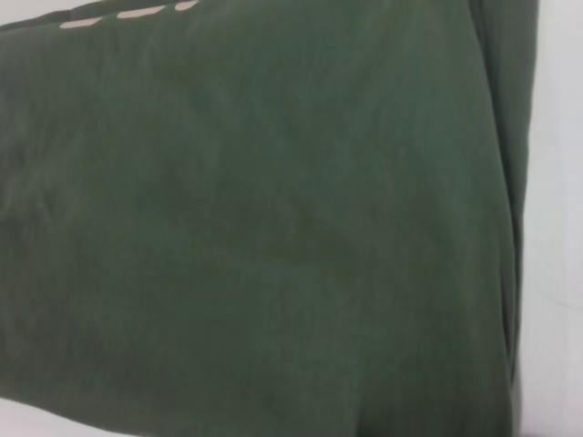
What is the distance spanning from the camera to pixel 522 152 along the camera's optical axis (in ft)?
0.729

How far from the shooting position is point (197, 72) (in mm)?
295

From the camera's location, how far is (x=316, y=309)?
0.238m

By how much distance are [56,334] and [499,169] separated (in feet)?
0.774

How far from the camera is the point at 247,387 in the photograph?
0.242 m

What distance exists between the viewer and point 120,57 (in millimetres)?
323

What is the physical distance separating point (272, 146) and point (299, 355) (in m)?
0.099

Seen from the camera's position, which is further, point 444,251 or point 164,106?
point 164,106

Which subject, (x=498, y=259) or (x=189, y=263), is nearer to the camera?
(x=498, y=259)

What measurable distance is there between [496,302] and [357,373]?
0.062 m

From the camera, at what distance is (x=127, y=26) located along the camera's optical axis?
0.328 metres

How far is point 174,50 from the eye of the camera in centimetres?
30.5

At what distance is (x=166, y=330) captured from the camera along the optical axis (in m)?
0.268

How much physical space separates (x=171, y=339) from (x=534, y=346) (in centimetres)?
15.9

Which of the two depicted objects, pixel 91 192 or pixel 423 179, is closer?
pixel 423 179

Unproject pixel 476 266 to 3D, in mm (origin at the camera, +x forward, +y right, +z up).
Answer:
(220, 71, -18)

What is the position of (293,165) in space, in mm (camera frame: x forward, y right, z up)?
(258, -1, 26)
